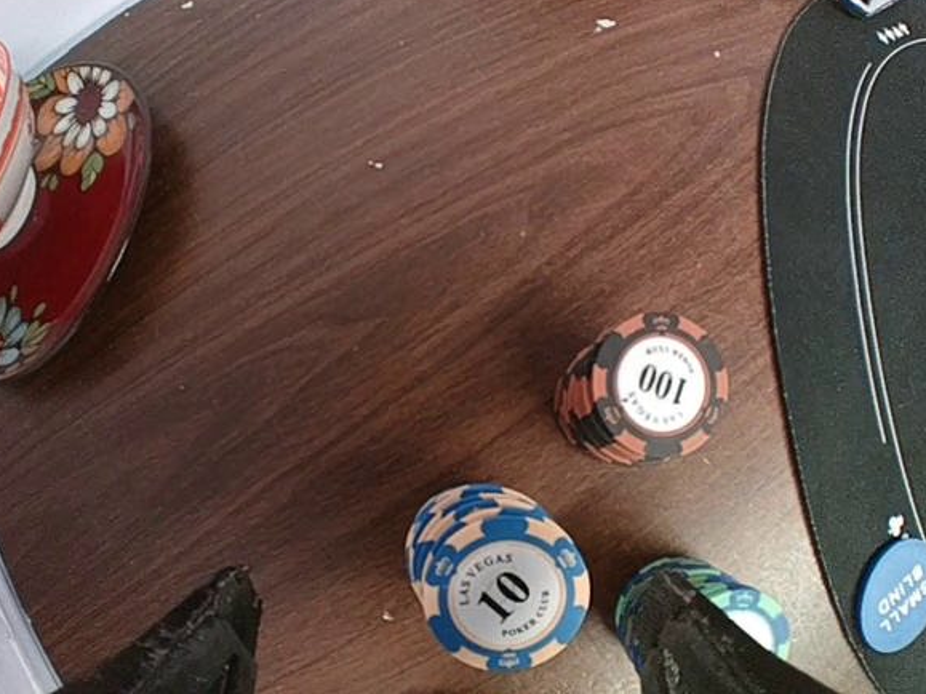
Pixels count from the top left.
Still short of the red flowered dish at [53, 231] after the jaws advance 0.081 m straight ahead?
yes
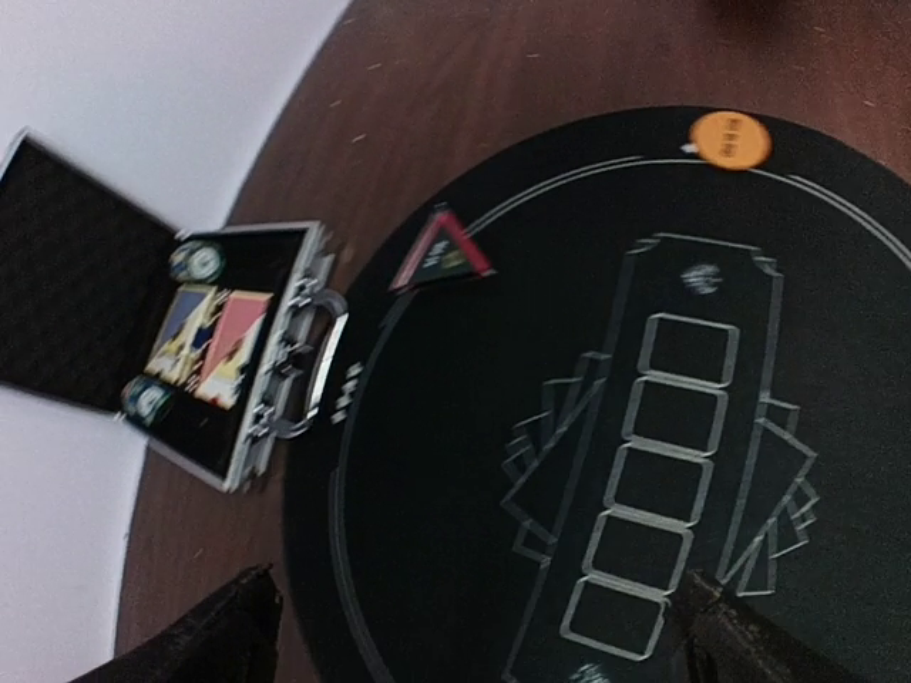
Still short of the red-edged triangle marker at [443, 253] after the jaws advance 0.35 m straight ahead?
no
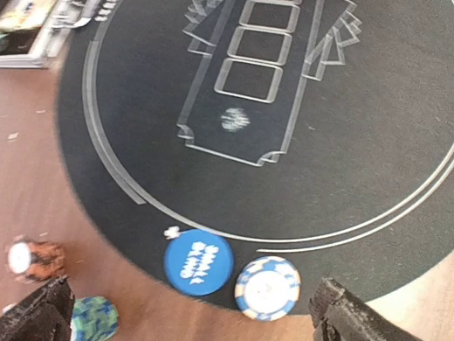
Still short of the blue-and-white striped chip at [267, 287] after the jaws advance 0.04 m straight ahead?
yes
